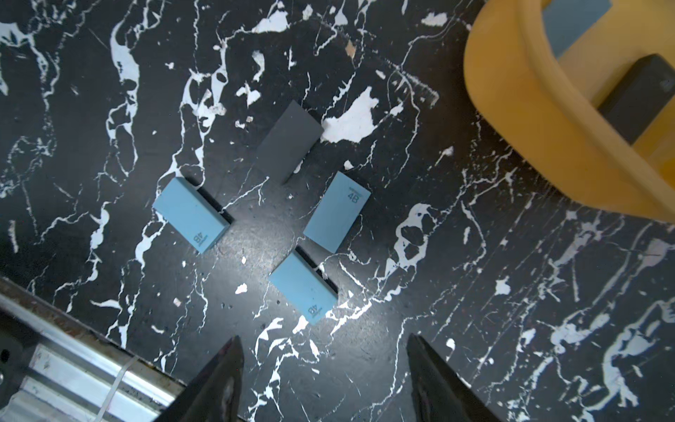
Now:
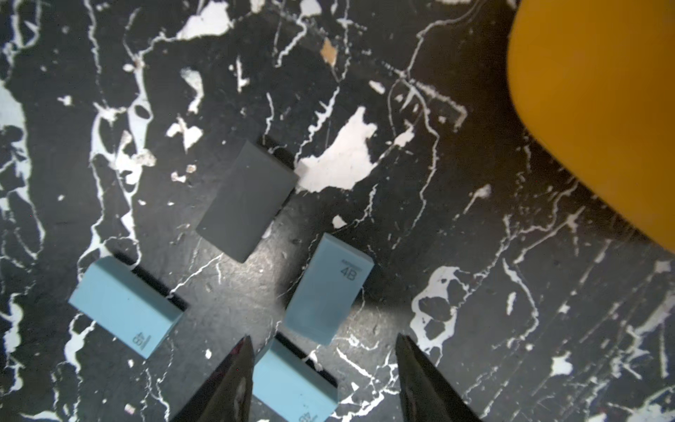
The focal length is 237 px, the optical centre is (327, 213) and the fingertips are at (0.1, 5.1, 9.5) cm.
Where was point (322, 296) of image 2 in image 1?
[331, 216]
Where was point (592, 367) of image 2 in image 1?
[524, 289]
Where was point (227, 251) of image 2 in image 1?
[270, 176]
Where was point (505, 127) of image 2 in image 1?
[464, 108]
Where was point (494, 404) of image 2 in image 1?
[453, 316]
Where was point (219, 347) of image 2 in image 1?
[252, 255]
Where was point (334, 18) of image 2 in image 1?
[355, 28]
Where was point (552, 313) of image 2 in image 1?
[495, 245]
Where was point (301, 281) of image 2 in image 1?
[318, 206]
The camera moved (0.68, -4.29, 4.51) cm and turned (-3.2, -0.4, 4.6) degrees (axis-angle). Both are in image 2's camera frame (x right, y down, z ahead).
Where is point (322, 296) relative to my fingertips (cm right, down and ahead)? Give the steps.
Match in image 1: (331, 216)
Lens distortion: small
Without the rotation = (331, 216) rotated by (3.2, 0.4, -4.6) degrees = (332, 202)
Disparity in y = 202 - 296 = -94 px
Pixels from centre = 202 - 213 = -11 px
Depth = (focal length * move down - pixels from centre * move ahead) / disparity = (237 * (-4.29) - (-11) * 4.51) / (-94) = (-1016.73 - (-49.61)) / (-94) = -967.12 / (-94) = 10.3 cm
Right of the camera ~ -0.2 cm
Down from the camera ~ 3.4 cm
From the fingertips = (right, down, depth) - fingertips = (-0.2, 3.4, 10.3) - (0.1, 5.1, 9.5) = (-0.3, -1.7, 0.8) cm
Between the fingers? maybe
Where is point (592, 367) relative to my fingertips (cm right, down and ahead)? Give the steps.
Match in image 1: (524, 289)
Lens distortion: small
Without the rotation = (524, 289) rotated by (3.2, 0.4, -4.6) degrees = (529, 259)
Disparity in y = 259 - 367 = -108 px
Pixels from centre = 259 - 213 = 46 px
Depth = (focal length * move down - pixels from centre * move ahead) / disparity = (237 * (-4.29) - 46 * 4.51) / (-108) = (-1016.73 - 207.46) / (-108) = -1224.19 / (-108) = 11.3 cm
Right of the camera ~ 12.7 cm
Down from the camera ~ 6.8 cm
From the fingertips = (right, down, depth) - fingertips = (12.7, 6.8, 11.3) - (0.1, 5.1, 9.5) = (12.6, 1.7, 1.8) cm
Between the fingers? no
